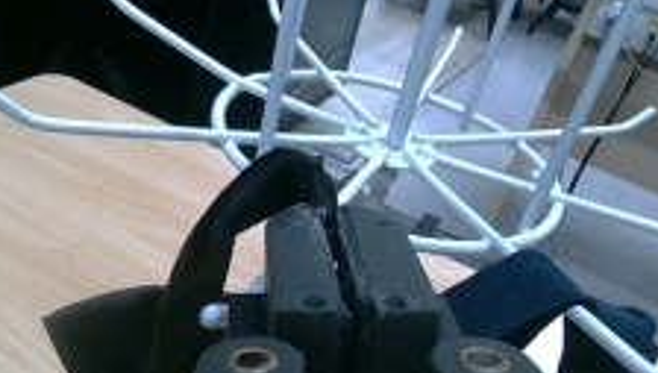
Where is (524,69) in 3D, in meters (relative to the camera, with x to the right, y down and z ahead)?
(0.841, -0.506, 2.892)

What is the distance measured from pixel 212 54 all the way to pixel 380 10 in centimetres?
190.5

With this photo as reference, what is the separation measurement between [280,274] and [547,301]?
2.65 inches

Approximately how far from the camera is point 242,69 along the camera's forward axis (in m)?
1.50

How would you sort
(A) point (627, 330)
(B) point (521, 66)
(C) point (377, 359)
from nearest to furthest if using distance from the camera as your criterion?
(C) point (377, 359)
(A) point (627, 330)
(B) point (521, 66)

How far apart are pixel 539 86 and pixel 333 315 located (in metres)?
2.84

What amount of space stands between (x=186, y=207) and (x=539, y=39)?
3.13 m

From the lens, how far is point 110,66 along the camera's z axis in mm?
1512

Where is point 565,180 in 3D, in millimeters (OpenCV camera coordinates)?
(522, -10, 1470)

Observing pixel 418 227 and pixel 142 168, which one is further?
pixel 418 227

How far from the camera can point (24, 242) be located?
400mm

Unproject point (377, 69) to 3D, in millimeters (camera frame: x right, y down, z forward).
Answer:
(181, -451, 2534)

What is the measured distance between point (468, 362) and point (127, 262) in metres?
0.37

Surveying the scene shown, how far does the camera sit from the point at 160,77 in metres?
1.48

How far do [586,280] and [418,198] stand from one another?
48.5 cm

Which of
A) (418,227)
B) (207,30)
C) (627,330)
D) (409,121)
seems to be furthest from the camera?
(418,227)

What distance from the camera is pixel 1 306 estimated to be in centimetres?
35.2

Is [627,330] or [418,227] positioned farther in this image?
[418,227]

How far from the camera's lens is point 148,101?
5.045ft

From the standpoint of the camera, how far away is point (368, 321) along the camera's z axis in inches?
3.11

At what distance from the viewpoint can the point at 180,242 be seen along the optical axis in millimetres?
436

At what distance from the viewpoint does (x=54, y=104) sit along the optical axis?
1.811 feet

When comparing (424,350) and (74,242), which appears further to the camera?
(74,242)
